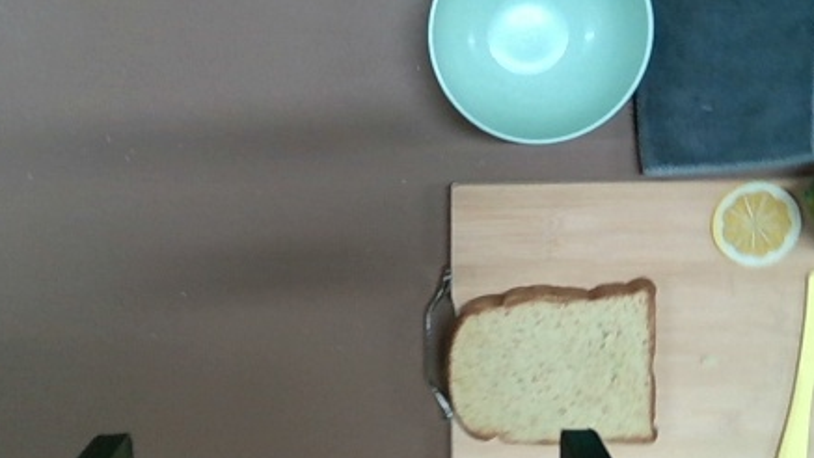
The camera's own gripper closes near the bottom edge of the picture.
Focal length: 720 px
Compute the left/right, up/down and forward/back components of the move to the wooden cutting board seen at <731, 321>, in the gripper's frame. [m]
Right by 0.245 m, down by 0.077 m, forward by 0.325 m
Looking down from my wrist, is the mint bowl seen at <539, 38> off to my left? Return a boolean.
False
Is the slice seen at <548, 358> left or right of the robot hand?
Right
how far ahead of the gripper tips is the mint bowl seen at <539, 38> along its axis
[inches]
Around 12.6 in
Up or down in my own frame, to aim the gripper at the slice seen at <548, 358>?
Down
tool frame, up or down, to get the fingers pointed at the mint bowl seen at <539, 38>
Up
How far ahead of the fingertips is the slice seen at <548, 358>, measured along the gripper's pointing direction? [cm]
Around 32.2 cm
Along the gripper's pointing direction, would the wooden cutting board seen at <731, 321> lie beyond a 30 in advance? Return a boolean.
False
